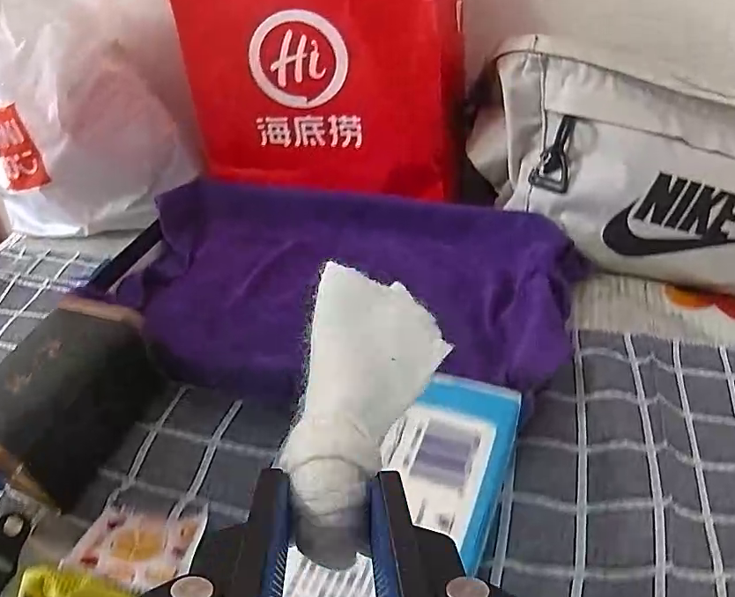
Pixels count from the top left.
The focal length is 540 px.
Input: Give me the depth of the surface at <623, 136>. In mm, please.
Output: I'd estimate 365 mm.
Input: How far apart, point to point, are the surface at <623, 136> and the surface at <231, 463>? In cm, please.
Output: They're about 35.4 cm apart.
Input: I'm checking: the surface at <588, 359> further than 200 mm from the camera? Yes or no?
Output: yes
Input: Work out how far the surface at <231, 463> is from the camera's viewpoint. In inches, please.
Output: About 11.5 in from the camera.
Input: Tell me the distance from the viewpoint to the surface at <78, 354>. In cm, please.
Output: 28.3 cm.
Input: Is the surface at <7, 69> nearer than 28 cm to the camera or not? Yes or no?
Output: no
